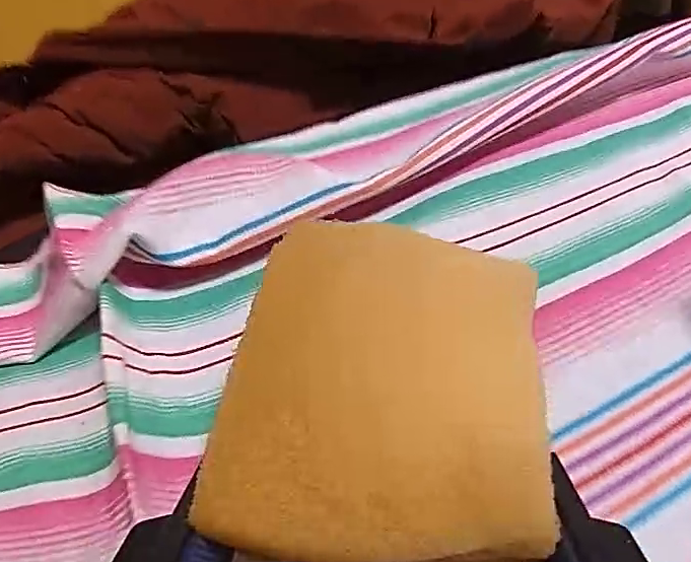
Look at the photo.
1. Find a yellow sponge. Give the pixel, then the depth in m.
(384, 402), 0.094 m
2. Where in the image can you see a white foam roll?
not in frame
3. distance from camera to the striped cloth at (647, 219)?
around 0.201 m
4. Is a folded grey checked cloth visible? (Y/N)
N
